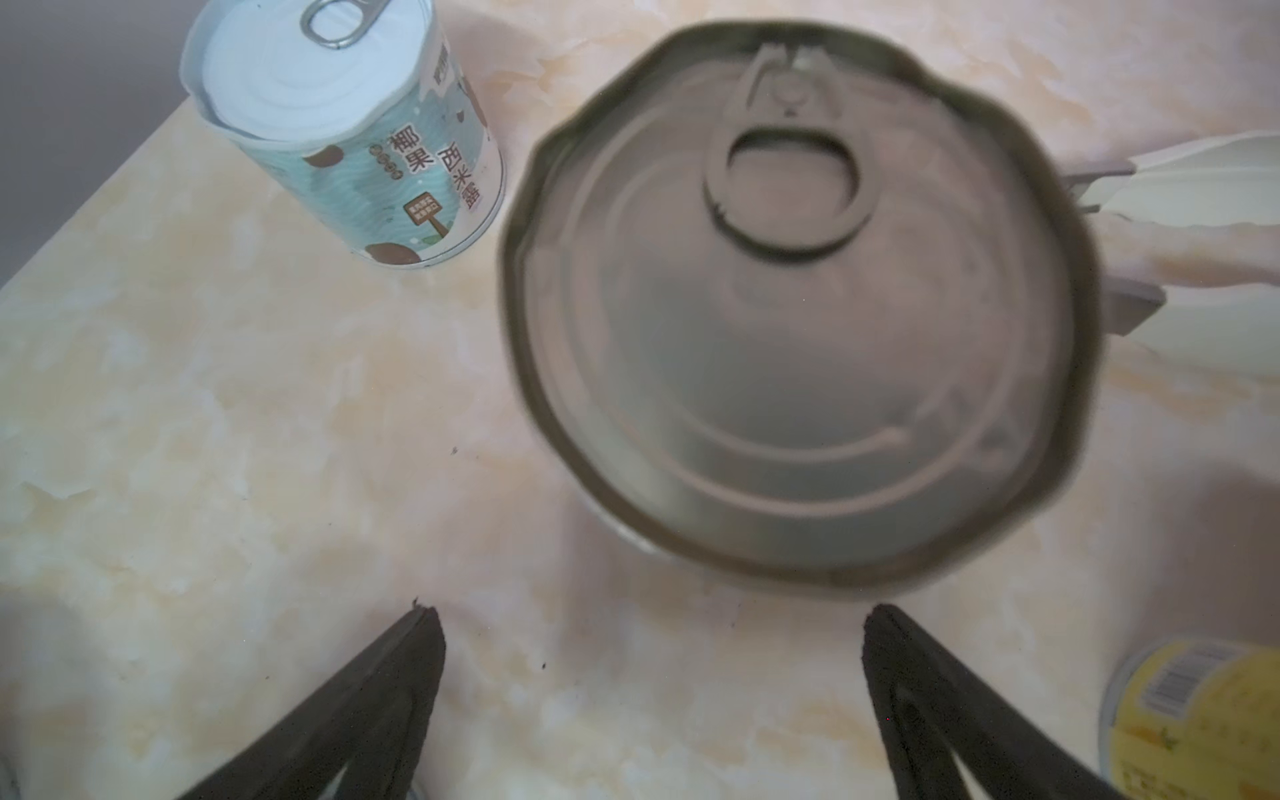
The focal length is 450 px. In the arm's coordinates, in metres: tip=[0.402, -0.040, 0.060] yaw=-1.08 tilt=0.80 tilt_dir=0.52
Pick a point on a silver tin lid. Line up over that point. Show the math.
Silver tin lid: at (797, 268)
Where the gripper would land: (647, 607)
Error right in the picture ≈ 0.022 m
Error up in the picture ≈ 0.050 m
Picture right, in the arm's axes = (cos(yaw), sin(yaw)) = (cos(-1.08), sin(-1.08)) = (0.471, -0.882)
Picture up, in the arm's axes = (-sin(yaw), cos(yaw)) = (0.882, 0.471)
Move = error right × picture right + error up × picture up = 0.022 × (0.471, -0.882) + 0.050 × (0.882, 0.471) = (0.054, 0.004) m
Goal = tip + move = (0.402, -0.040) + (0.054, 0.004) = (0.456, -0.036) m
Length of the move = √(0.054² + 0.004²) = 0.054 m
Lined up before the move (within 0.02 m)? 0.054 ≥ 0.02, so no
